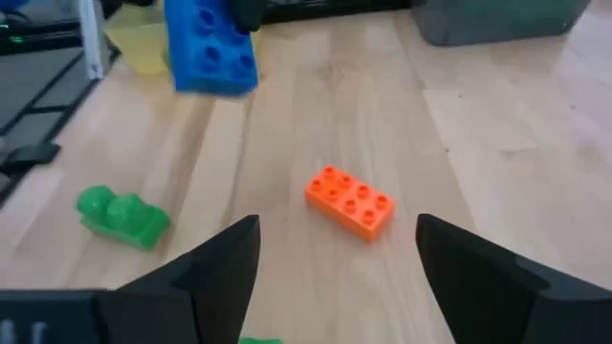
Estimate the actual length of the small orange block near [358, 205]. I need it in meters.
0.062 m
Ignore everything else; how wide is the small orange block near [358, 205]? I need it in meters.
0.033 m
